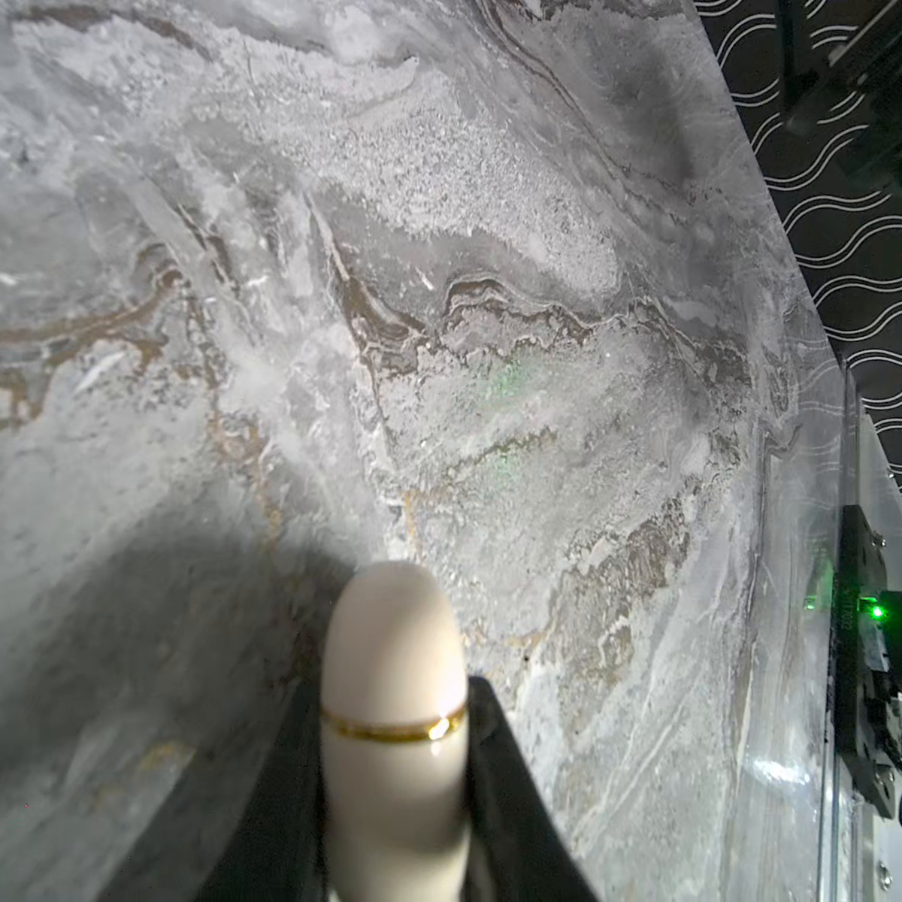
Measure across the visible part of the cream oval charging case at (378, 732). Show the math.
Physical size: about 2.0 cm
Edges: (320, 734), (467, 731)
Size in the image = sqrt((467 - 320)^2 + (734 - 731)^2) = 147 px
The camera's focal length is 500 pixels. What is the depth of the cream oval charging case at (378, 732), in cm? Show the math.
Depth = focal length * physical size / size in the image = 500 * 2.0 / 147 = 6.8 cm
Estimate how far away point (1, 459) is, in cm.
8.2
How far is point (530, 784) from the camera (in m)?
0.06
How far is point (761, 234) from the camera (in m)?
0.41
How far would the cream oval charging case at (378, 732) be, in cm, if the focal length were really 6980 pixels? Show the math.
Depth = focal length * physical size / size in the image = 6980 * 2.0 / 147 = 95.0 cm
